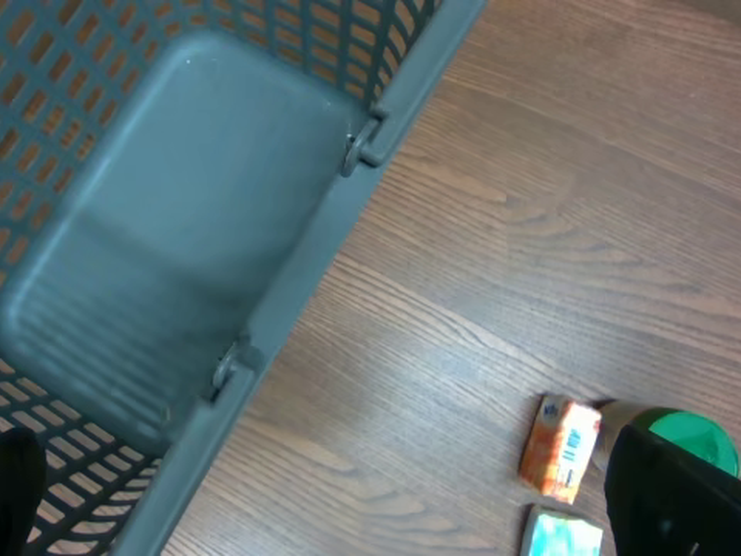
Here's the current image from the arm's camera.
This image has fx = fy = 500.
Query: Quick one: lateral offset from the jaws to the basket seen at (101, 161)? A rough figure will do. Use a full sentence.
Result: The sideways correction needed to align the end effector with the basket seen at (101, 161) is 8 inches left.
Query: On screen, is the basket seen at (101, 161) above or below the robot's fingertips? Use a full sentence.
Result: In the image, the basket seen at (101, 161) is above the robot's fingertips.
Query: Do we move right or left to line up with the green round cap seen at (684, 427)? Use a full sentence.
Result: With respect to the fingers, the green round cap seen at (684, 427) is located on the right.
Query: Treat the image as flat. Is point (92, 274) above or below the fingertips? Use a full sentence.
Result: In the image, point (92, 274) is above the fingertips.
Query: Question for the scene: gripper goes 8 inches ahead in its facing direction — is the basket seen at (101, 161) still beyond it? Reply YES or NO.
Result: YES.
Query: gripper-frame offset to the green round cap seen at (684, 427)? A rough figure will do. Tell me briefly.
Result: You'd move 10 inches right, 7 inches down and 8 inches forward.
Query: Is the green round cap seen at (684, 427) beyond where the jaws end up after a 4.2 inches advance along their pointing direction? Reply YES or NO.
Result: YES.
